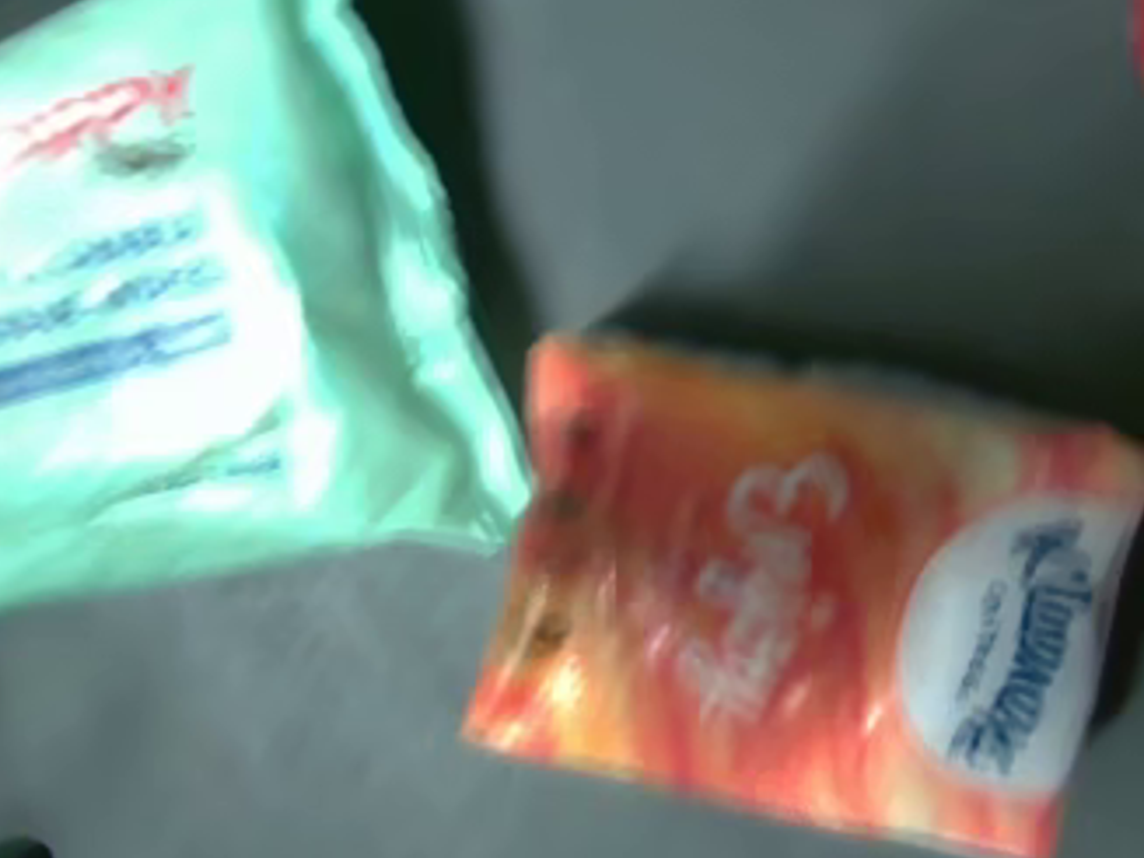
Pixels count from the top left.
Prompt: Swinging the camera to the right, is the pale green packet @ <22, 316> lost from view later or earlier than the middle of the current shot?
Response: Earlier.

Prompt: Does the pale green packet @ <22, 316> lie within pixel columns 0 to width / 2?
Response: Yes.

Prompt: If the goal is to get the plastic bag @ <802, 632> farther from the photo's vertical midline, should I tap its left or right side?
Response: Left.

